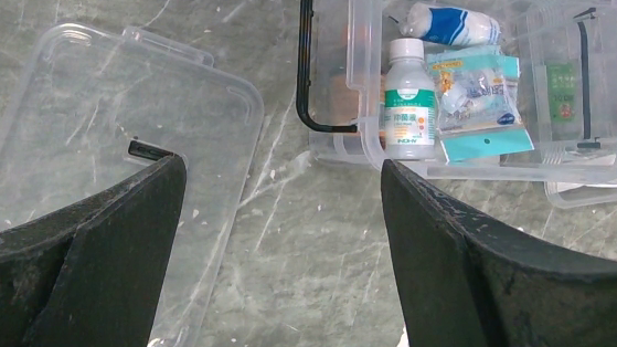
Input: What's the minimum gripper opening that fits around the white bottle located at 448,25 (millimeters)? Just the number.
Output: 32
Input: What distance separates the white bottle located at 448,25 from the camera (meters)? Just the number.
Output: 0.376
